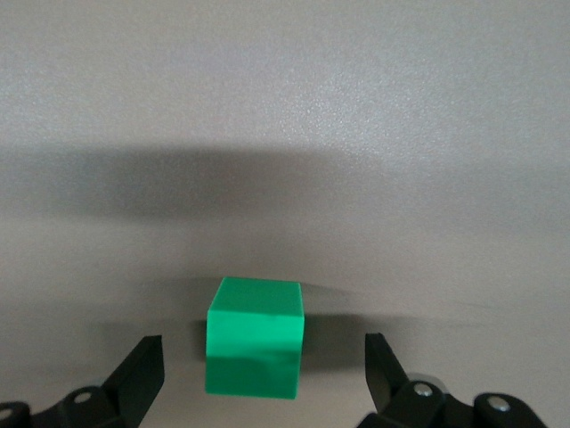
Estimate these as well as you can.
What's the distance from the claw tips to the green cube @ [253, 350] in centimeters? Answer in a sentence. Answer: That's about 4.2 cm.
